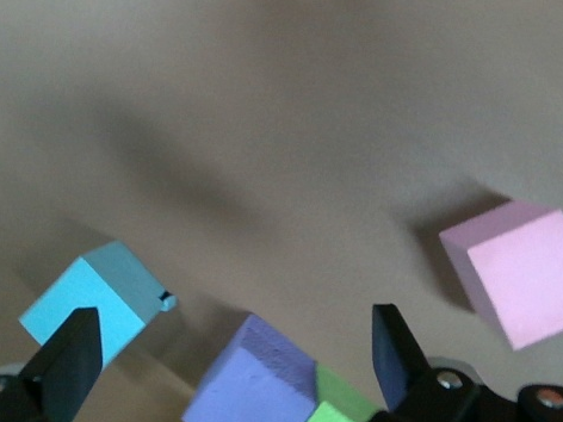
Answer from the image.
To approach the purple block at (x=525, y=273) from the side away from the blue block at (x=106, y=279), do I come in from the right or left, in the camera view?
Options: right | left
right
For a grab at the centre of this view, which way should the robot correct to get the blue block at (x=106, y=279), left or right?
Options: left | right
left
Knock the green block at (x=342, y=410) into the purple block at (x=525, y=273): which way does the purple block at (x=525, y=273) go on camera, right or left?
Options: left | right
right
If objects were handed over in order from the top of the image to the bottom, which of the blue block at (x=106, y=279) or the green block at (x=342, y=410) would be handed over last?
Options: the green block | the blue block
the green block
